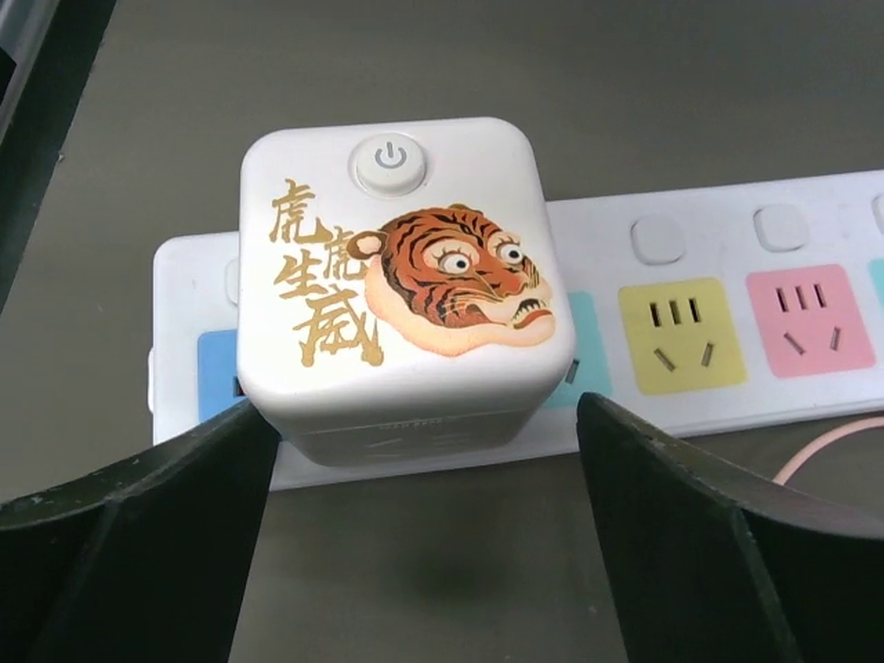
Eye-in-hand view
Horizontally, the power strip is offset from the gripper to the right.
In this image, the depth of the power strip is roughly 16.5 centimetres.
